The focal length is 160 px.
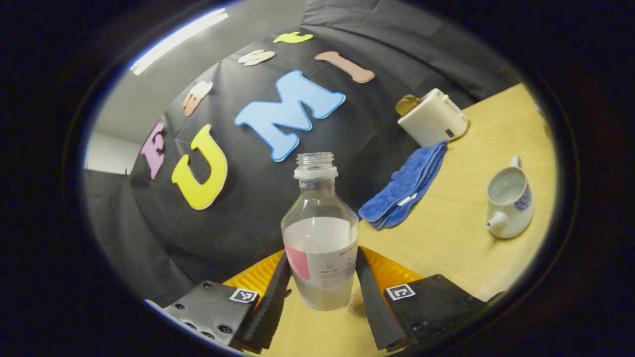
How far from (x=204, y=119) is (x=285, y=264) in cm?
73.6

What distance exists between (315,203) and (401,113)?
0.56 metres

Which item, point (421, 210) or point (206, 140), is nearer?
point (421, 210)

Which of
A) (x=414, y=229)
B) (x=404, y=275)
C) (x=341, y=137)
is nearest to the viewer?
(x=404, y=275)

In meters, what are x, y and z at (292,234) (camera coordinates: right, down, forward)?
(-0.018, 0.042, 0.104)

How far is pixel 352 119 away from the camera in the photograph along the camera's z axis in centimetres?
51.9

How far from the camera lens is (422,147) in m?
0.49

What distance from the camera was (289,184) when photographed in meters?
0.52

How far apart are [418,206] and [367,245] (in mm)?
169

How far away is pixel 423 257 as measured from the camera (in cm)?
18.3

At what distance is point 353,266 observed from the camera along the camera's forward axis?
0.376 ft

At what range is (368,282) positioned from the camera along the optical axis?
80mm

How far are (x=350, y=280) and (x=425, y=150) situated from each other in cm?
50.2

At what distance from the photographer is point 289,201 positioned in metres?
0.52

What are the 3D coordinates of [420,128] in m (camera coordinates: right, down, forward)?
(0.348, -0.204, 0.431)

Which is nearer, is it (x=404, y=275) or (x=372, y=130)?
(x=404, y=275)

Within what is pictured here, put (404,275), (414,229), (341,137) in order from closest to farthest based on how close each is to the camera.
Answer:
(404,275) → (414,229) → (341,137)

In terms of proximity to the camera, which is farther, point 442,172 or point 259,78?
point 259,78

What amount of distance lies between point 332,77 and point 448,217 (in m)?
0.70

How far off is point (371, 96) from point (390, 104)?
8.8 cm

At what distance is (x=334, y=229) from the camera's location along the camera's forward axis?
3.98 inches

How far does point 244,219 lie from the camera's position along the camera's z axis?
20.23 inches

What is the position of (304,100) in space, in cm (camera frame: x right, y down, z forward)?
(-5.1, -33.8, 51.7)
